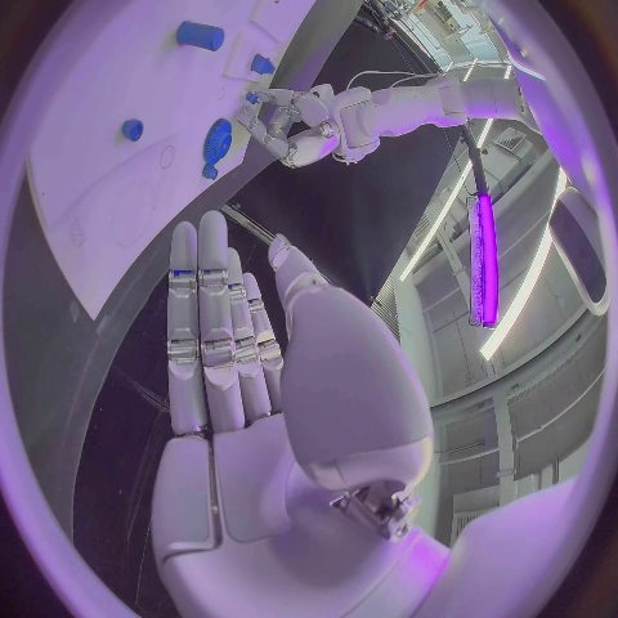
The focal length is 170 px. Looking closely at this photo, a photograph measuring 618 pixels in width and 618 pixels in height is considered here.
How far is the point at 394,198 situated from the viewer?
2.977 ft

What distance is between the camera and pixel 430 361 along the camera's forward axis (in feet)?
6.627

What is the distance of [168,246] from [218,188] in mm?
154

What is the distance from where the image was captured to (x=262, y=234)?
1036 mm

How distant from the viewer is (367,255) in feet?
3.741

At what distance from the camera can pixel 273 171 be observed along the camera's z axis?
33.91 inches

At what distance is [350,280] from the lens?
1249 millimetres

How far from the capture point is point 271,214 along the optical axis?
101.5cm

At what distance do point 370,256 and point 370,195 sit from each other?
35.1 centimetres

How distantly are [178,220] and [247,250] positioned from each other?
761 mm

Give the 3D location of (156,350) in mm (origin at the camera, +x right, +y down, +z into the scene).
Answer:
(-694, 161, 646)

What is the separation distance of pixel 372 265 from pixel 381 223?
26.3 cm

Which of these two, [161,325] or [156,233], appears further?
[161,325]

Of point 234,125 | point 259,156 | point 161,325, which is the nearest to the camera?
point 234,125

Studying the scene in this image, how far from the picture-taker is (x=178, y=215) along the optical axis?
21.8cm

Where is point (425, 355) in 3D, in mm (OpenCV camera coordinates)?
(1644, 509, 1960)

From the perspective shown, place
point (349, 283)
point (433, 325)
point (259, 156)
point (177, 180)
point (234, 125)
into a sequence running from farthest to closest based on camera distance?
point (433, 325) → point (349, 283) → point (259, 156) → point (234, 125) → point (177, 180)

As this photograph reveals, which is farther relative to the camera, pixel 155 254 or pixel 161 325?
pixel 161 325

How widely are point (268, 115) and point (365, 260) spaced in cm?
100.1

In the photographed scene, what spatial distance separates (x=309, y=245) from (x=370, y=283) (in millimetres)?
531

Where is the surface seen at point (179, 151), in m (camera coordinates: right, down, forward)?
(-0.147, -0.150, 0.144)

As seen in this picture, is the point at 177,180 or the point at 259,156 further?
the point at 259,156

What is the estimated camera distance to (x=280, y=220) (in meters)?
1.035
